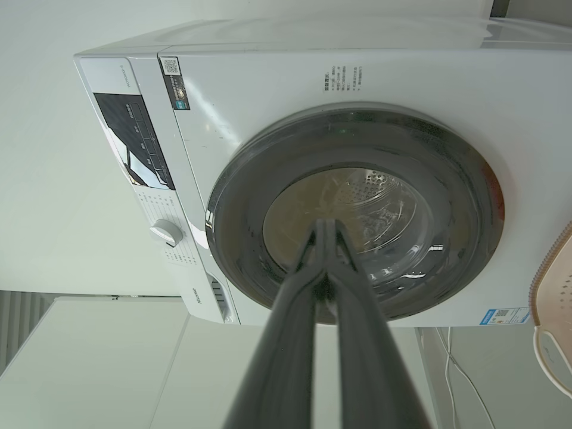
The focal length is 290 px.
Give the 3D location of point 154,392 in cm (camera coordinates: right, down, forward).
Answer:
(-57.4, 77.9, 134.6)

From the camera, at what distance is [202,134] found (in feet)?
1.419

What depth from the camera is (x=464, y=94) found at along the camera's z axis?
13.72 inches

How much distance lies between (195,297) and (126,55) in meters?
0.503

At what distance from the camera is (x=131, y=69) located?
0.399m

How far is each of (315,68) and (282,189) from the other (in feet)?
0.573

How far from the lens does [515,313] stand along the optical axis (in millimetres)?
626

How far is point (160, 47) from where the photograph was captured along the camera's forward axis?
0.389 m

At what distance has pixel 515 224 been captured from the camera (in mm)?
469

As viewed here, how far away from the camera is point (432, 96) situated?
1.164ft

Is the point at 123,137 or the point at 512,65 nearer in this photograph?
the point at 512,65

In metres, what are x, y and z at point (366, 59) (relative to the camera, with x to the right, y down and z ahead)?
(0.095, -0.185, 0.339)

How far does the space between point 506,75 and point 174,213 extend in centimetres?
54.6

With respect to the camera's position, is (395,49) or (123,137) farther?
(123,137)

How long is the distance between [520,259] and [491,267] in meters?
0.056

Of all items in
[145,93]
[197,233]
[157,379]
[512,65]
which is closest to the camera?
[512,65]

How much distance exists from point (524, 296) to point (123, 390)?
1593 millimetres

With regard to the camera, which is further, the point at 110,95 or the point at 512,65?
the point at 110,95

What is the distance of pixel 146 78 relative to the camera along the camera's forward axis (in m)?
0.401

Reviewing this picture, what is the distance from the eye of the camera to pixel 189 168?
0.477 meters

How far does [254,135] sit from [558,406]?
0.872 meters

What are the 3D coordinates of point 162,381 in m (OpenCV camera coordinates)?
(-0.550, 0.750, 1.378)

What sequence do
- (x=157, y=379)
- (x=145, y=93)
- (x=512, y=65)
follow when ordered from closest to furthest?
(x=512, y=65), (x=145, y=93), (x=157, y=379)
